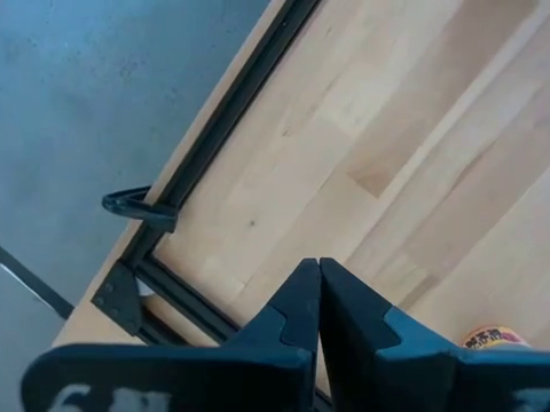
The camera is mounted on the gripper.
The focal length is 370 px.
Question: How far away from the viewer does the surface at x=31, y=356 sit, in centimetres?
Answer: 153.6 centimetres.

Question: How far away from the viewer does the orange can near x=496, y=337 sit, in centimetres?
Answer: 31.7 centimetres.

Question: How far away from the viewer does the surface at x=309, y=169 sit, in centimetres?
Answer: 35.0 centimetres.

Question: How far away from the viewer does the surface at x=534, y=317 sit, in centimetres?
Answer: 32.6 centimetres.

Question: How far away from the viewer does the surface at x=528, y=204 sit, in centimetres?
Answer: 31.4 centimetres.

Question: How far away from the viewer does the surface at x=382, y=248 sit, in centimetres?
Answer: 34.6 centimetres.

